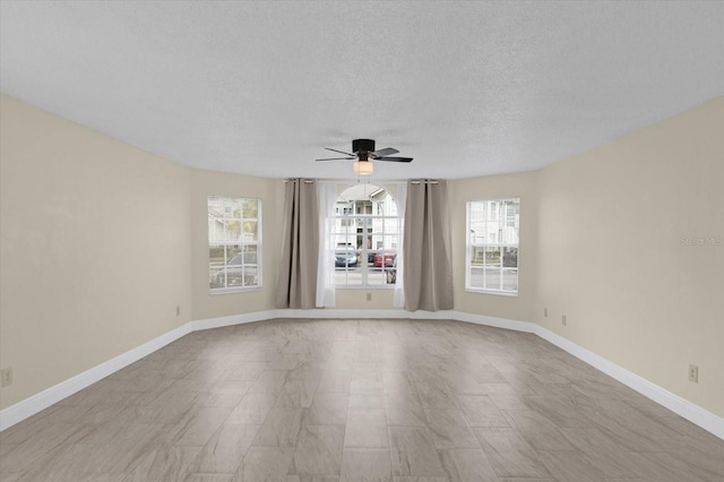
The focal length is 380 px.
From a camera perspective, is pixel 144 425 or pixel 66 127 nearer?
pixel 144 425

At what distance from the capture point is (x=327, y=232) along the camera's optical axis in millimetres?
6762

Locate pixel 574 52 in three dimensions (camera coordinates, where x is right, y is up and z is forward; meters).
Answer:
(1.17, 1.04, 2.09)

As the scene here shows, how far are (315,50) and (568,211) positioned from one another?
4.17 m

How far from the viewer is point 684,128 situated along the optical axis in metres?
3.13

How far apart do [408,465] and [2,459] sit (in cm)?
264

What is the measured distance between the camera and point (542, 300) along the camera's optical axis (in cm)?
561

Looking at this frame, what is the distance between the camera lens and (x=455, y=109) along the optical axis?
9.89 ft

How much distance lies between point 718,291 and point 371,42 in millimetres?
3122

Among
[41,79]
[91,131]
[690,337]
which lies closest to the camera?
[41,79]

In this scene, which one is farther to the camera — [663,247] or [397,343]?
[397,343]

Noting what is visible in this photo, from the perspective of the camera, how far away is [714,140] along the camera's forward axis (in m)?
2.88

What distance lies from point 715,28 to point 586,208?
9.56 ft

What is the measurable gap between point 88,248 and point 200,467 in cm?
255

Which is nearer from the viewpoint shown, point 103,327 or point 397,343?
point 103,327

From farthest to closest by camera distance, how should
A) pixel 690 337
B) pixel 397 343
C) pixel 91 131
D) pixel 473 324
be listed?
pixel 473 324 → pixel 397 343 → pixel 91 131 → pixel 690 337

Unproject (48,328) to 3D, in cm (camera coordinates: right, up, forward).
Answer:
(-268, -75, 323)

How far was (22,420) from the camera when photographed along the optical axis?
9.74 feet

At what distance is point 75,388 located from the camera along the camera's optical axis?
3514 mm

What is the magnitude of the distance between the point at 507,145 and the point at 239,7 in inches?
130

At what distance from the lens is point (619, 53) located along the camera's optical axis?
2094 mm

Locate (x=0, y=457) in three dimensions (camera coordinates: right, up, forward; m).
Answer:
(-2.38, -1.42, 2.49)

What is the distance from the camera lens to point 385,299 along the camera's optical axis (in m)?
6.84
